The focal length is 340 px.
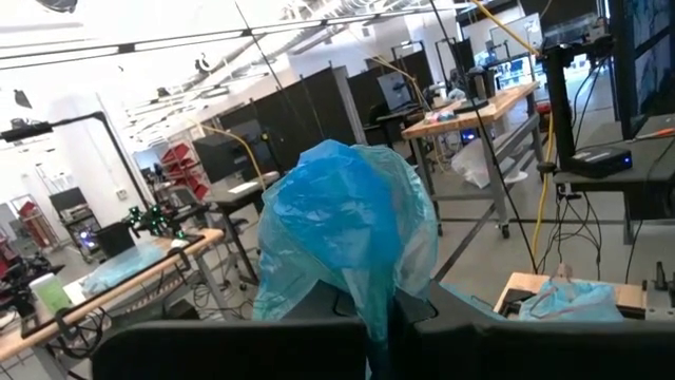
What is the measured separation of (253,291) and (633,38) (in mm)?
3025

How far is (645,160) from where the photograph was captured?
0.979m

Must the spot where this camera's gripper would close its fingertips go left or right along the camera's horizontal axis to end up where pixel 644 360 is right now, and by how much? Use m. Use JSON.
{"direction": "right", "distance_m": 0.023}

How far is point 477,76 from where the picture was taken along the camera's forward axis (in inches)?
114.56

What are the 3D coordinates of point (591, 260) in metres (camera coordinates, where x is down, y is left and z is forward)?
(0.410, -1.550, 2.092)

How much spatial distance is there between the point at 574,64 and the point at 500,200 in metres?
1.771

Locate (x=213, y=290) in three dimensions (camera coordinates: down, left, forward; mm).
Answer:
(724, 946, 2544)

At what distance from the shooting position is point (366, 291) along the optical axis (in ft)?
0.228

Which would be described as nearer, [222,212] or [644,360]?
[644,360]

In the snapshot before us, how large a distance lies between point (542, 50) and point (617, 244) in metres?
1.775

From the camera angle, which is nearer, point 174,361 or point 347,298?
point 174,361

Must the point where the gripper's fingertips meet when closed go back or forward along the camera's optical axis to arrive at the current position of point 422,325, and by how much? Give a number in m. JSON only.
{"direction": "back", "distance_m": 0.051}

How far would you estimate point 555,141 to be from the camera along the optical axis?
112.4 cm

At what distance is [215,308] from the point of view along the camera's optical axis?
2.735m

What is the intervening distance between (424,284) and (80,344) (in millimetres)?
2602

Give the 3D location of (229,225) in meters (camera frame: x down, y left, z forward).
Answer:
(0.280, 0.984, 3.032)

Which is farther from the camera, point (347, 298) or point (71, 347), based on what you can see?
point (71, 347)

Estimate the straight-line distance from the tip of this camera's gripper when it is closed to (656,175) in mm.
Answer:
1143

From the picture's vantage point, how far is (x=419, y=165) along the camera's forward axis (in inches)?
113.80

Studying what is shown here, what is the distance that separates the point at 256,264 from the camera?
351.5 cm

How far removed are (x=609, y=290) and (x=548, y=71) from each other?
0.662m

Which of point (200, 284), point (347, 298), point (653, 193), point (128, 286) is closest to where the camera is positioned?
point (347, 298)

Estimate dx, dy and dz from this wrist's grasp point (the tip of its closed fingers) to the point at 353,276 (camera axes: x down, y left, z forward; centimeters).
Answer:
(-0.2, 0.7, -3.6)

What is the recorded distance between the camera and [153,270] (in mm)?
2028

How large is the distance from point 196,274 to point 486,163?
2380 millimetres

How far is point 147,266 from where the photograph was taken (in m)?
2.037

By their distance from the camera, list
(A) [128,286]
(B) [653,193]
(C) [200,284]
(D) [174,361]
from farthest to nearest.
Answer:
1. (C) [200,284]
2. (A) [128,286]
3. (B) [653,193]
4. (D) [174,361]
